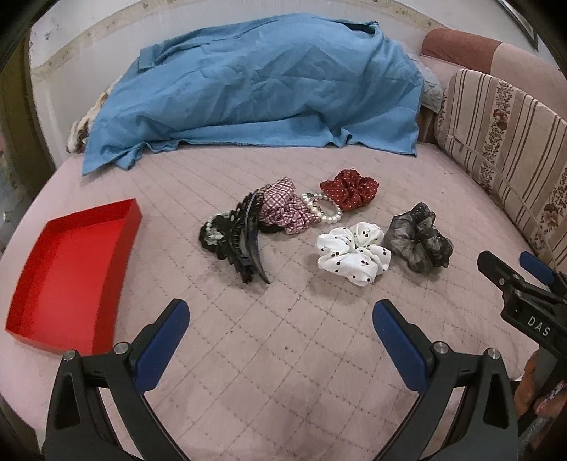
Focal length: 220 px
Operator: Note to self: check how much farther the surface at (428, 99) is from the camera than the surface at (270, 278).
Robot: ~23.0cm.
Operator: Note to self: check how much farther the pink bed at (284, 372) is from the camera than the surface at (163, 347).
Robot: ~9.0cm.
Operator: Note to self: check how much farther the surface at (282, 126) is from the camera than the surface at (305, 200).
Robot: ~18.7cm.
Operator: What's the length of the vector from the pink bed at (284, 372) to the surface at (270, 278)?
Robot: ~10.3cm.
